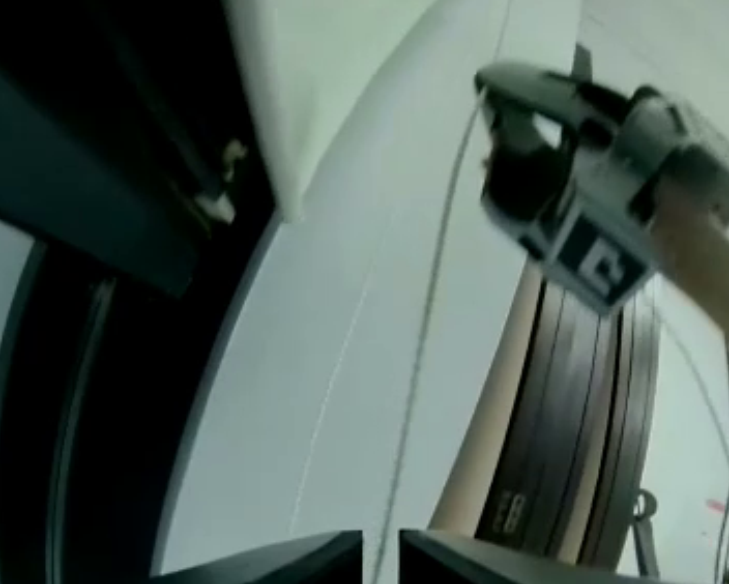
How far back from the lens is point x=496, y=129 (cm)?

22.7 centimetres

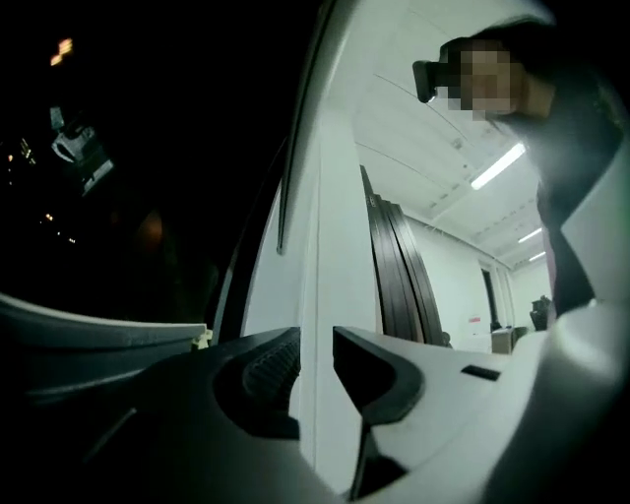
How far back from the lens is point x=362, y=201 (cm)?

43.2 centimetres

